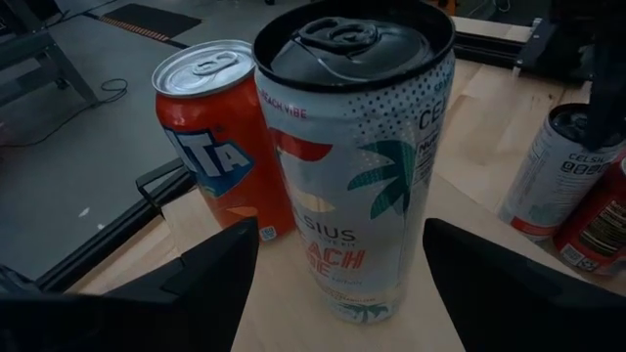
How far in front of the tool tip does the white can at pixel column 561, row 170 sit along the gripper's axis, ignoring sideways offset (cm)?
15.3 cm
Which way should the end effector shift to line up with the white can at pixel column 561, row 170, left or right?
Right
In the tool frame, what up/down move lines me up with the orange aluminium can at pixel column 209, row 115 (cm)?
Up 3.3 cm
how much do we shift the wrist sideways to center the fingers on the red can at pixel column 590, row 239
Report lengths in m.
Right 0.247 m
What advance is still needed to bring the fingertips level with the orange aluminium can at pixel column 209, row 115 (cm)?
5.1 cm
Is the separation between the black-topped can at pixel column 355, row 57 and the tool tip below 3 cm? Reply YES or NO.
NO
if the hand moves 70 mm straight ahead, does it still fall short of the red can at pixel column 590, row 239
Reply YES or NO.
YES
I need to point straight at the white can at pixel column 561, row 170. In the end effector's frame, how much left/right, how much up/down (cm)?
Right 19.6 cm / down 2.8 cm
